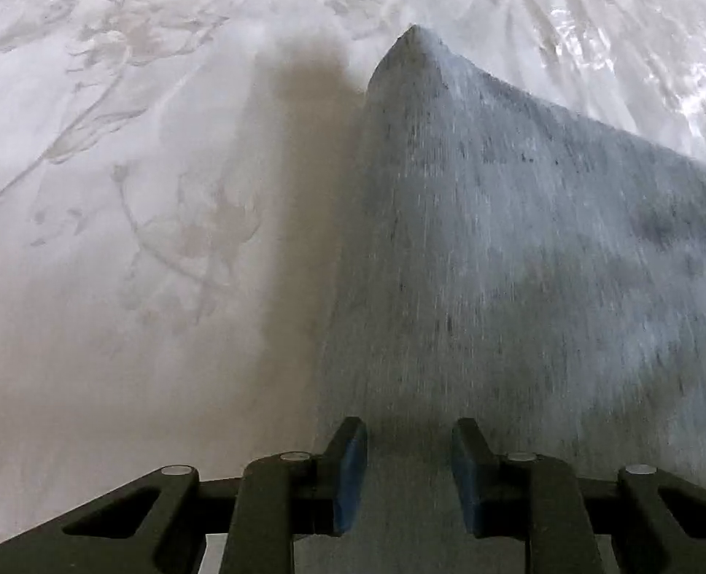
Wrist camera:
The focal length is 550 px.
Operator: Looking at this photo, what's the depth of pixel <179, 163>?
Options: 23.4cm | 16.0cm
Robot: 23.4cm
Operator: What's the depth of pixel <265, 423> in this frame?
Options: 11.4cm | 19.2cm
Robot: 19.2cm
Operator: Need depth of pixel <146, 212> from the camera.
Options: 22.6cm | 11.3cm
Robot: 22.6cm
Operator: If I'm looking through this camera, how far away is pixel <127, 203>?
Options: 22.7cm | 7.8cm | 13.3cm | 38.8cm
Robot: 22.7cm
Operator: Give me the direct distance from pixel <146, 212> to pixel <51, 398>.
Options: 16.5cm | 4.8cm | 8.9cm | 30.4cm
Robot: 8.9cm
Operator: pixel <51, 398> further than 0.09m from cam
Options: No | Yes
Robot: Yes
